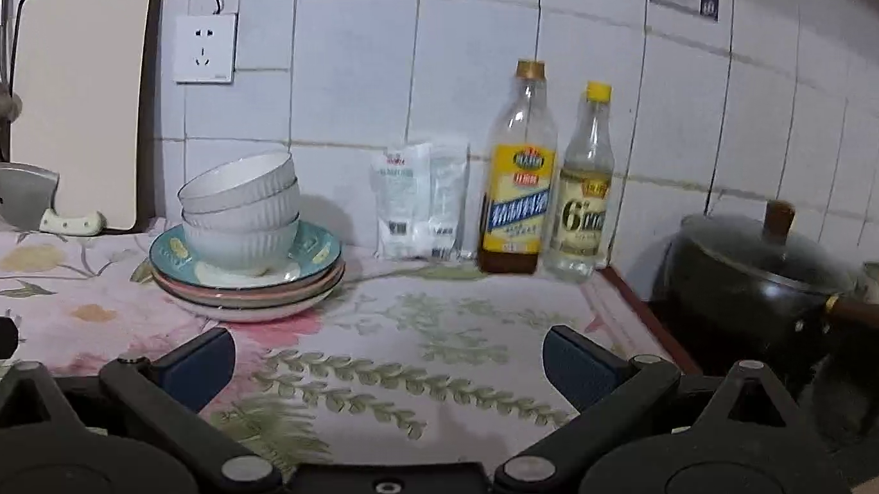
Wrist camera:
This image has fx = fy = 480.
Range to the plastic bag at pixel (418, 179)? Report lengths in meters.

0.580 m

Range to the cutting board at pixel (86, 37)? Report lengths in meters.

0.542 m

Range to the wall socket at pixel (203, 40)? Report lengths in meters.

0.563 m

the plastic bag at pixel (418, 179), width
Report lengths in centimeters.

10.8 cm

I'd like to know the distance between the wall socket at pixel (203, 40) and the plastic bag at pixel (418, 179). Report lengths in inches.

13.2 in

